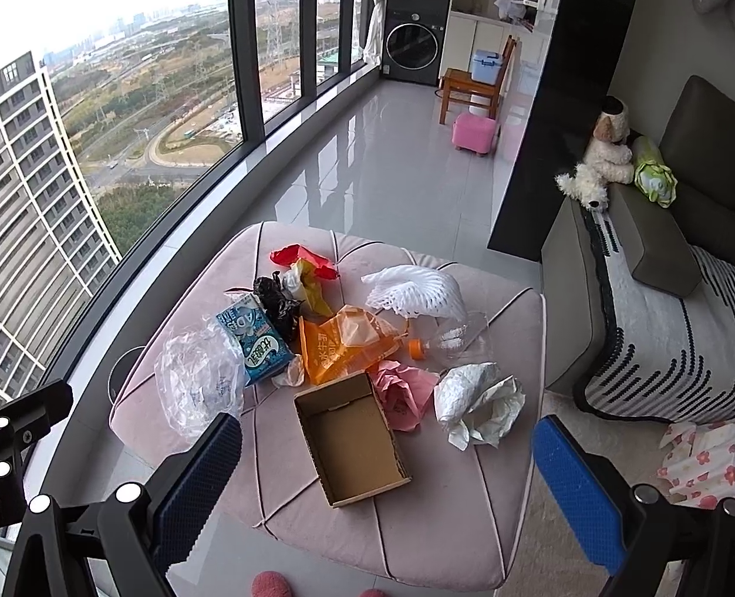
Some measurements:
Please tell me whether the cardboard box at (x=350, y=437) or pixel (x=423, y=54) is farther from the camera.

Pixel (x=423, y=54)

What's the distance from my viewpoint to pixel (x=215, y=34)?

Around 4.2 feet

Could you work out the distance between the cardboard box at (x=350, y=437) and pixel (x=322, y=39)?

Around 9.2 feet

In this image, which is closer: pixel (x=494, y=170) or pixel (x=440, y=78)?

Pixel (x=494, y=170)

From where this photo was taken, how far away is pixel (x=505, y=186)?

Around 4.6 feet

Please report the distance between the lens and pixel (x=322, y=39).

Around 7.3 feet

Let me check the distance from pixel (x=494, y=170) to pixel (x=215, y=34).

Around 5.9 feet

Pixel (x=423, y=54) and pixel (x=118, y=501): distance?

Around 12.4 feet

